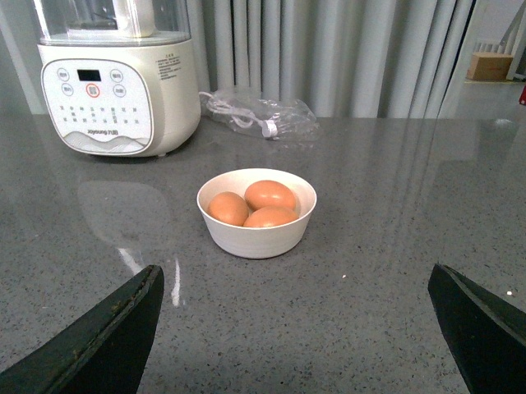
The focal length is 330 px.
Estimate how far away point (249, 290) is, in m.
0.281
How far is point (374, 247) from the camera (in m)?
0.332
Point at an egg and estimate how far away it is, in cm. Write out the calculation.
Pixel: (269, 217)
Edges: (248, 216), (297, 216)
Apparent size = 297 - 248 = 49 px
Actual size ≈ 4.7 cm
Distance from the camera = focal length · actual size / apparent size = 330 · 4.7 / 49 = 31.7 cm
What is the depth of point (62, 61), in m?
0.419
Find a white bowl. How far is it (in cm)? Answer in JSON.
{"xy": [247, 242], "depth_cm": 29.3}
